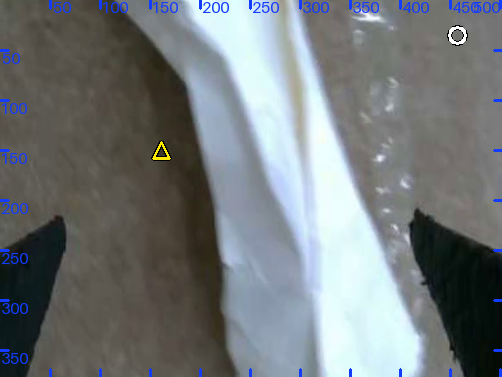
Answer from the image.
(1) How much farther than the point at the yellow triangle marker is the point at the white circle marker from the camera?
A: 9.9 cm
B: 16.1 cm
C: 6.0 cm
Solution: B
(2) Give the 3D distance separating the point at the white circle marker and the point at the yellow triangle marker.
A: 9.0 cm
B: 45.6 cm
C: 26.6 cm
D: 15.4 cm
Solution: C
